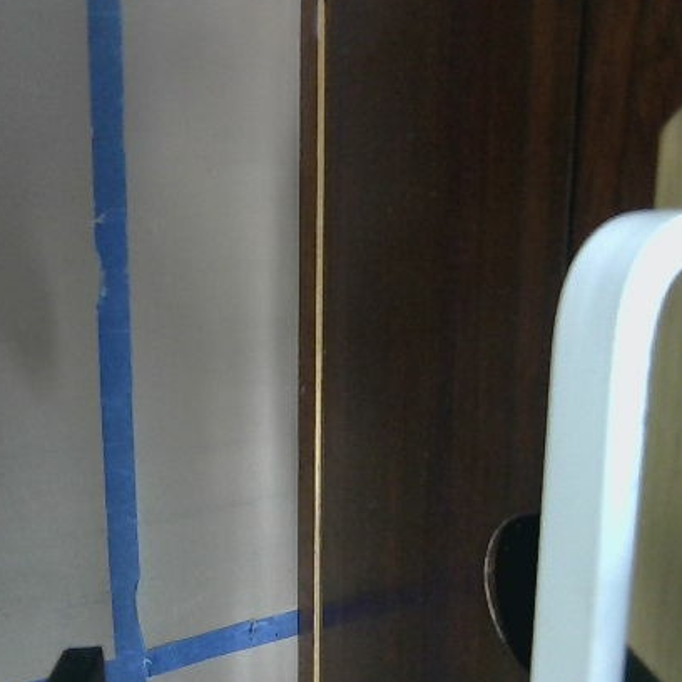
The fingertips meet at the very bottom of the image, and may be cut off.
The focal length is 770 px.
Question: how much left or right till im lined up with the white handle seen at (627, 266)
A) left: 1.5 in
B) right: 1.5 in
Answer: B) right: 1.5 in

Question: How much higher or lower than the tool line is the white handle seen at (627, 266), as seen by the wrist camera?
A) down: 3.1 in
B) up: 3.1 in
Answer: B) up: 3.1 in

